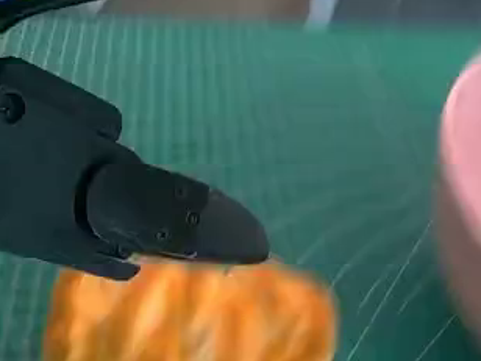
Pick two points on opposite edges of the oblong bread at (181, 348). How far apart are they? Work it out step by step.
Physical span ~ 10.6 cm
Edge pixels: (42, 347), (334, 351)
Apparent span = sqrt((334 - 42)**2 + (351 - 347)**2) = 292 px
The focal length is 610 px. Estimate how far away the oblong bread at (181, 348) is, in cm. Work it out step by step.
Distance = focal length * physical span / apparent span = 610 * 10.6 / 292 = 22.1 cm
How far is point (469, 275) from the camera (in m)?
0.214
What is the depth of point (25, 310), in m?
0.262
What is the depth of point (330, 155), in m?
0.349
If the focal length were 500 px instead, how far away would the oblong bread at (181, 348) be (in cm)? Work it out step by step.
Distance = focal length * physical span / apparent span = 500 * 10.6 / 292 = 18.2 cm
